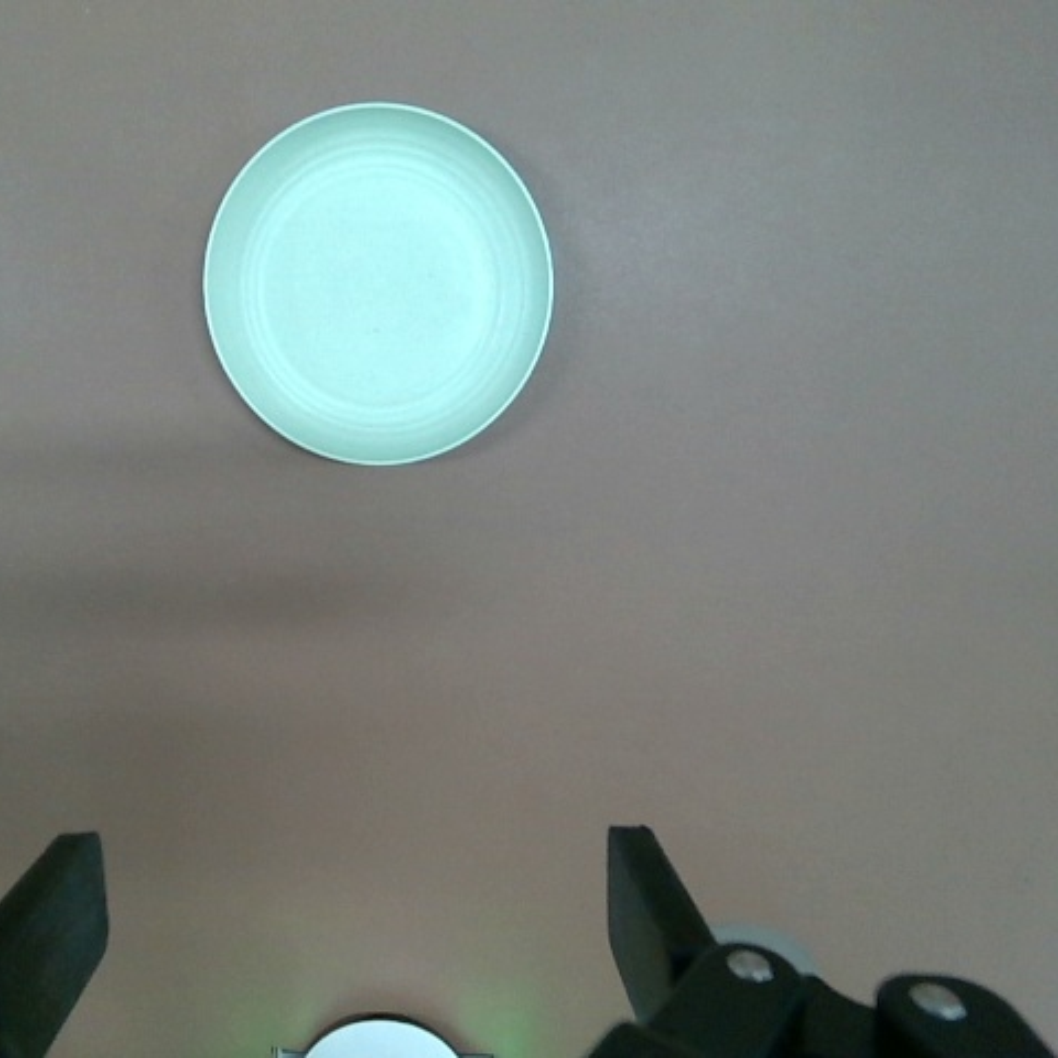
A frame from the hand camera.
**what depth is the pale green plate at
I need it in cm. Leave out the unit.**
56.5

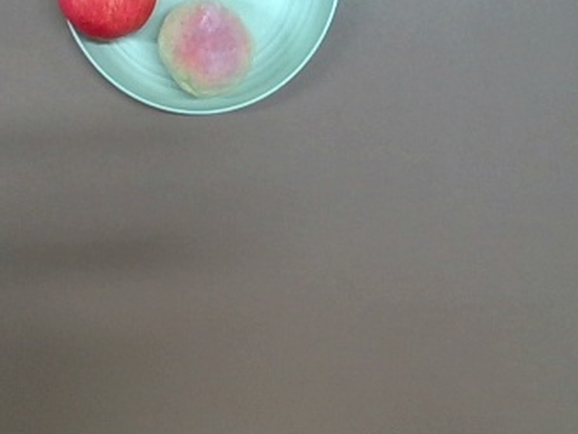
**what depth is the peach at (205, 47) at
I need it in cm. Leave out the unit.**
51.3

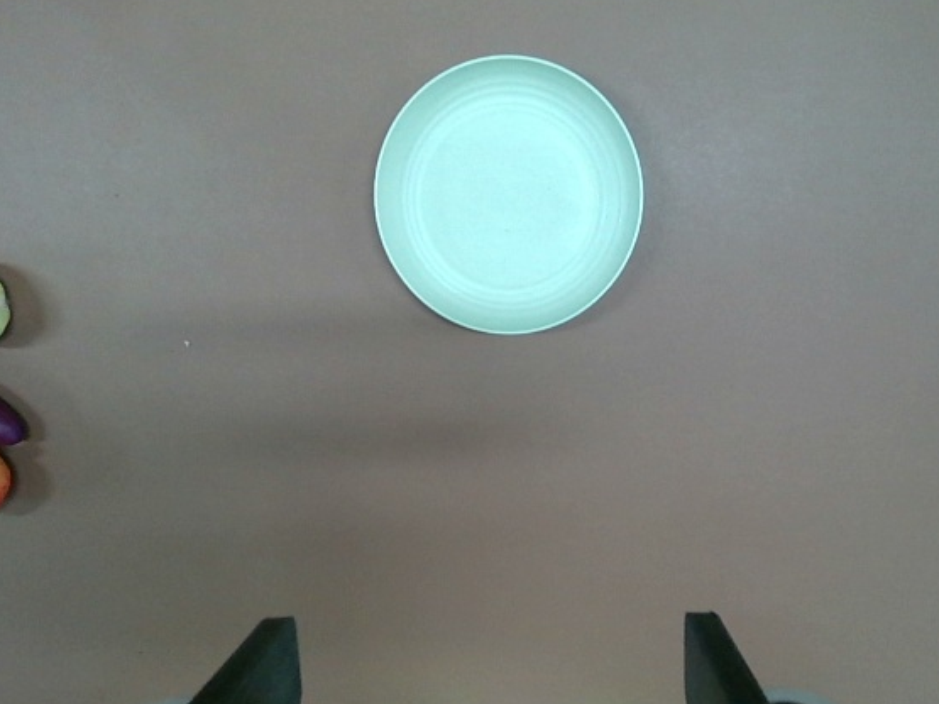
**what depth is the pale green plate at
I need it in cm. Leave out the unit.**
56.1

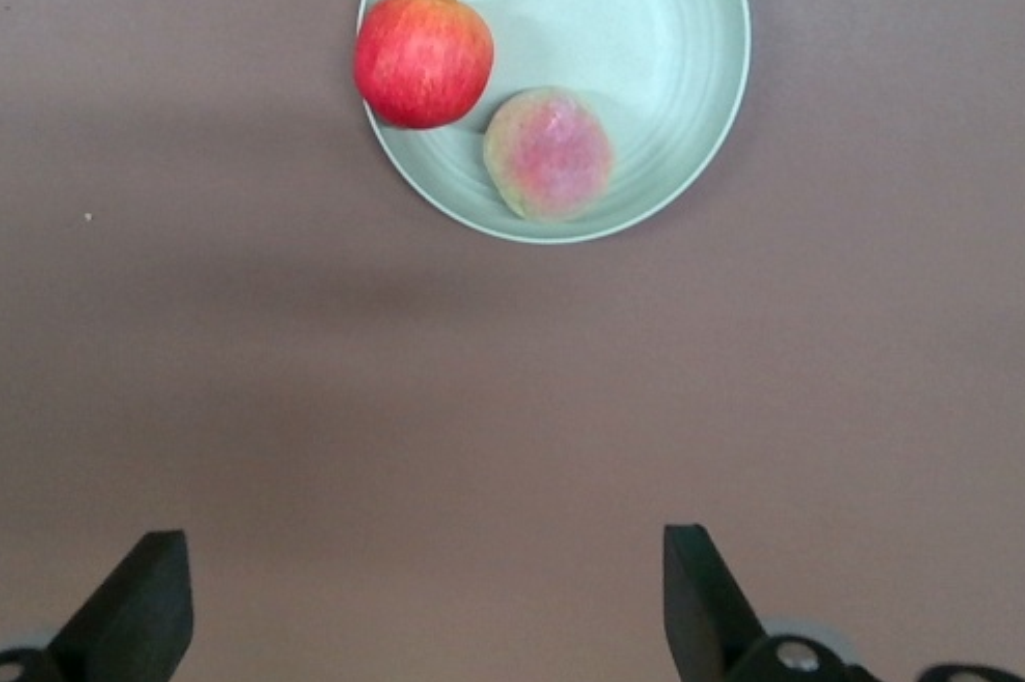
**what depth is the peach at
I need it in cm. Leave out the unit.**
44.4

